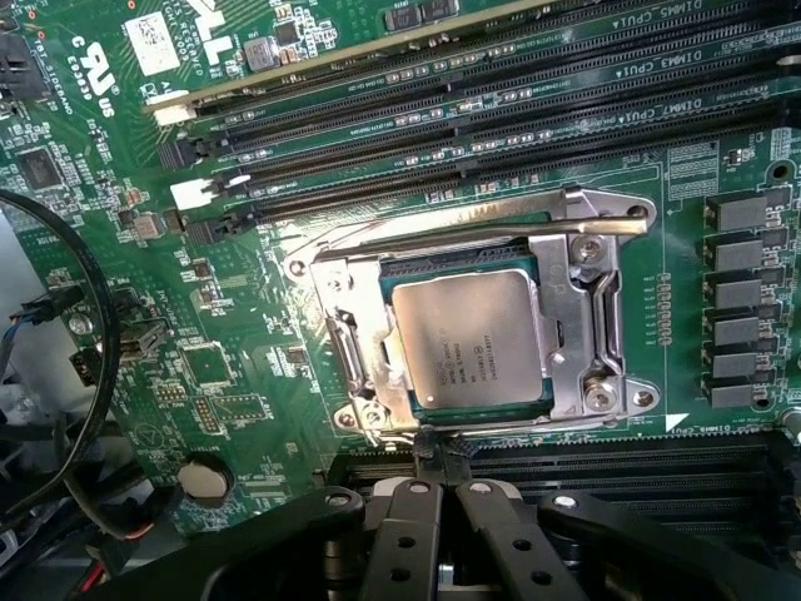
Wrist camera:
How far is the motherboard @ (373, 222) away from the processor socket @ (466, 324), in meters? 0.038 meters
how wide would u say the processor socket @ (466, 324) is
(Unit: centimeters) 3.8 centimeters
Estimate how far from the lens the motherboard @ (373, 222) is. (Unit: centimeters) 13.7 centimeters
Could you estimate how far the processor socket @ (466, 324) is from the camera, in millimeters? 138 millimeters
